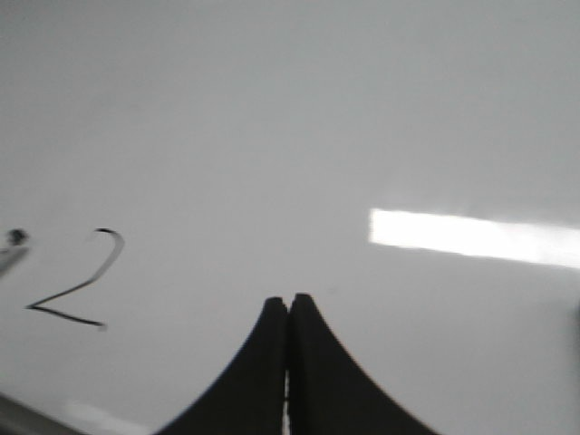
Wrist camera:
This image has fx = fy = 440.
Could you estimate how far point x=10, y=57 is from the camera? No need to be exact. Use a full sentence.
From where the picture was taken, point x=10, y=57 is about 649 mm away.
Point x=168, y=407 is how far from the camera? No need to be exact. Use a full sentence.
The camera is separated from point x=168, y=407 by 321 mm.
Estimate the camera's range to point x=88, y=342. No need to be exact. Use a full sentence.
The z-distance from the camera to point x=88, y=342 is 367 mm.
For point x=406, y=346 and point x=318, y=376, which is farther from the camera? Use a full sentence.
Of point x=406, y=346 and point x=318, y=376, the more remote from the camera is point x=406, y=346.
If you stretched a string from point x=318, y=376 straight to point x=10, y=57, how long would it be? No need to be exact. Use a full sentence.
In the real scene, point x=318, y=376 and point x=10, y=57 are separated by 749 mm, point to point.
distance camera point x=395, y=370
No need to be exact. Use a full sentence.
In this image, the depth of point x=395, y=370 is roughly 298 mm.
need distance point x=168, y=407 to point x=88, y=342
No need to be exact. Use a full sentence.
Point x=168, y=407 and point x=88, y=342 sit about 96 mm from each other.
